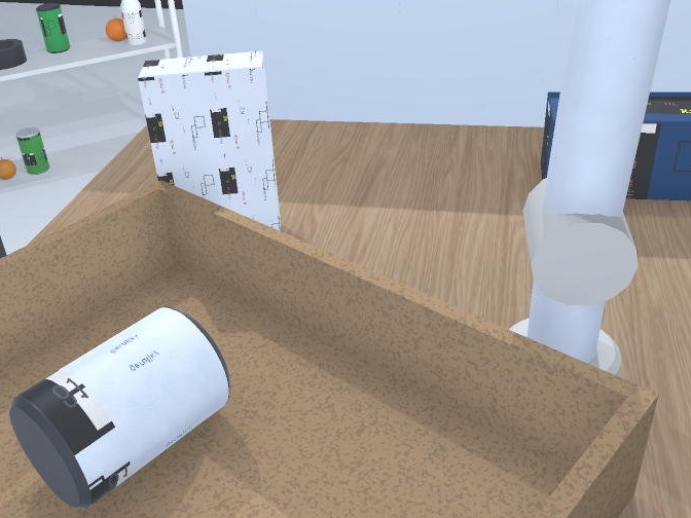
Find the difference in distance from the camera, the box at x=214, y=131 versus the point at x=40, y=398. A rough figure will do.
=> 20 cm
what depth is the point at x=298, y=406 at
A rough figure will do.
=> 49 cm
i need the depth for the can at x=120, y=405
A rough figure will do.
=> 41 cm
